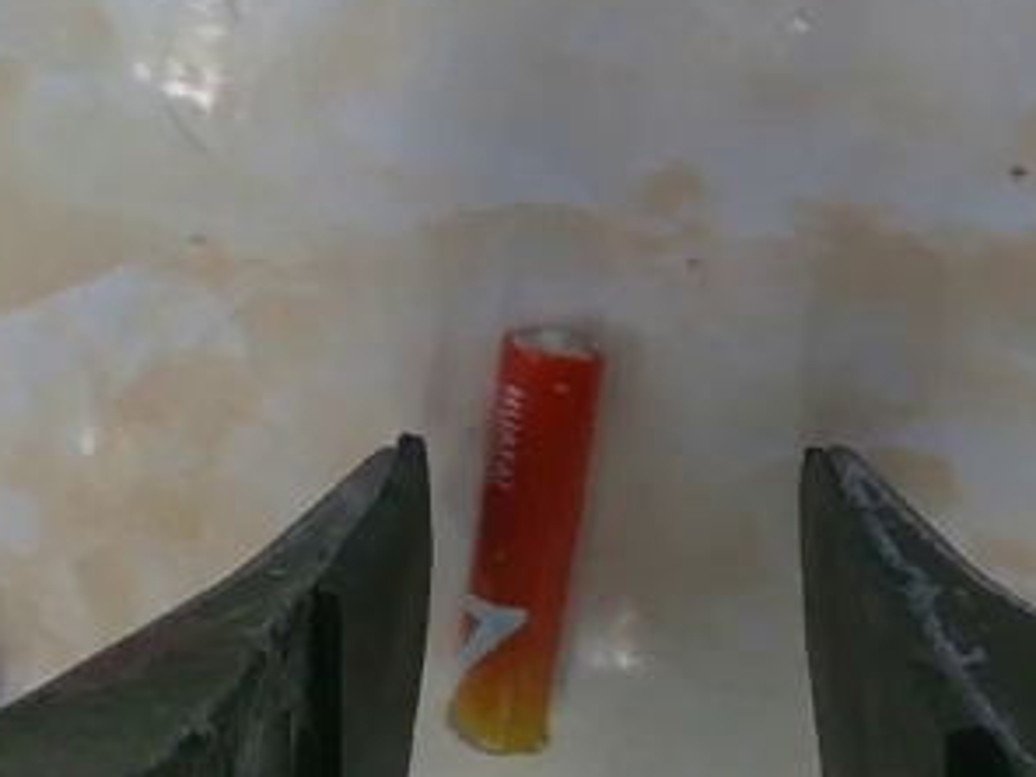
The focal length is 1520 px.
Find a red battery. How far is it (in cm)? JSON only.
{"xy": [516, 617], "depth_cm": 15.1}
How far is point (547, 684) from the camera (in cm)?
15.5
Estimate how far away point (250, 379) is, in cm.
15.9
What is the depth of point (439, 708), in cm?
16.3
